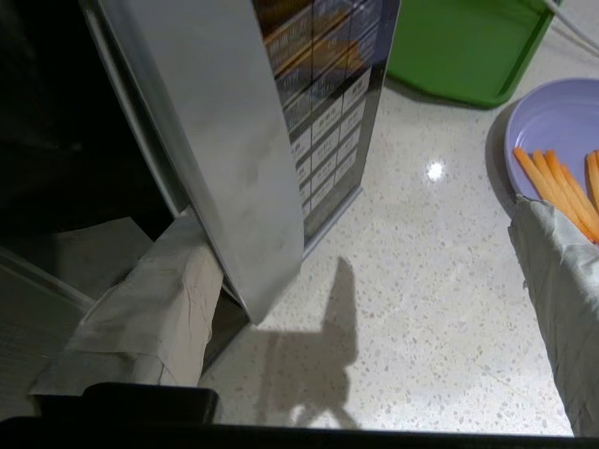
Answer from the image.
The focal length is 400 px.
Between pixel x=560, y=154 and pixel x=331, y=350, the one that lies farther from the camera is pixel x=560, y=154.
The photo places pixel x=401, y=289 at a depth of 278 millimeters.
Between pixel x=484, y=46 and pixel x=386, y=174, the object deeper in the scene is pixel x=484, y=46.
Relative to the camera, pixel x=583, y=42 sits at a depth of 403 millimeters.
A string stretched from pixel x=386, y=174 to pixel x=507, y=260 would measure 114 millimeters.
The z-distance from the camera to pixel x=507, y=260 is 285 millimeters.
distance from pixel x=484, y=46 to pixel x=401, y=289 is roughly 274 millimeters
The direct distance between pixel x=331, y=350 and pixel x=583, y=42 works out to 425 millimeters.
